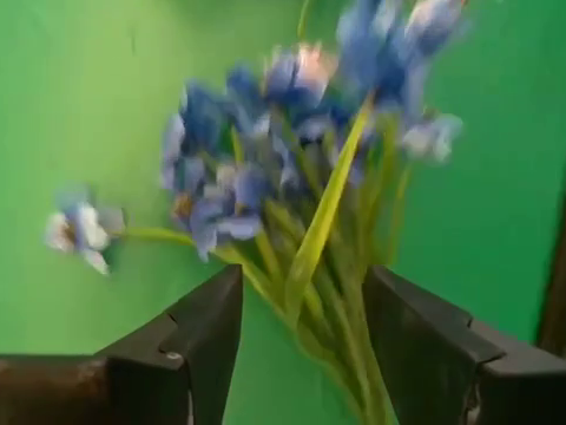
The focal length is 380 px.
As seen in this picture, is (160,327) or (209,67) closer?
(160,327)

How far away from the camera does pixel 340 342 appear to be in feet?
0.56

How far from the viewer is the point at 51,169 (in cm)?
16.4

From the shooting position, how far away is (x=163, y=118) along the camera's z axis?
17.7 cm

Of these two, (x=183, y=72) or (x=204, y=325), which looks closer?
(x=204, y=325)

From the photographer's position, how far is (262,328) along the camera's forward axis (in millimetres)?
179

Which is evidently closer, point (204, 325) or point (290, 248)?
point (204, 325)

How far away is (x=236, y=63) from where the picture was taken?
7.09 inches

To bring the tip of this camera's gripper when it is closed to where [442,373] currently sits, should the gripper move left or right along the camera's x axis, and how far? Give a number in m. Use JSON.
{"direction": "right", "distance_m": 0.021}

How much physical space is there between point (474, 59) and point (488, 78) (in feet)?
0.04

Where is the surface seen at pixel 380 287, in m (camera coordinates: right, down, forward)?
(0.023, 0.018, 0.091)

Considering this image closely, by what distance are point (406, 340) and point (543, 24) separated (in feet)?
0.66

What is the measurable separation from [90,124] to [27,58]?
38 mm

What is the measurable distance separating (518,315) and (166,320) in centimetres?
18.7

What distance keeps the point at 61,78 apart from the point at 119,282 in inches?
3.80

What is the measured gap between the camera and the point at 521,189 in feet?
0.64

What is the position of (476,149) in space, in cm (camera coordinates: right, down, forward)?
(9.4, -3.1, 19.3)

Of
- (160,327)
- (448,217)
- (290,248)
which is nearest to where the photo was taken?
(160,327)

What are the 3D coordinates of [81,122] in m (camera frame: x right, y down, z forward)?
(-0.092, -0.041, 0.168)

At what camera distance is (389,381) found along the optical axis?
0.243 ft

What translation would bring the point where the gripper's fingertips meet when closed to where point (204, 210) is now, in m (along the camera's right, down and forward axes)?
(-0.034, -0.021, 0.041)

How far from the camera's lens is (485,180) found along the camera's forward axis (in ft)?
0.63

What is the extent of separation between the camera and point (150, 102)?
0.581ft

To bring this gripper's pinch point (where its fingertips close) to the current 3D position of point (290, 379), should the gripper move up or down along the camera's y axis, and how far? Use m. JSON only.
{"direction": "down", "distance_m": 0.060}

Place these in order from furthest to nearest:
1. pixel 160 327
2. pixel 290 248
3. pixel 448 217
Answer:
pixel 448 217, pixel 290 248, pixel 160 327

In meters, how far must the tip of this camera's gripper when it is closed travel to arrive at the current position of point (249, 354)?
0.09

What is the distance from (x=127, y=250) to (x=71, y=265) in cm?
2.6
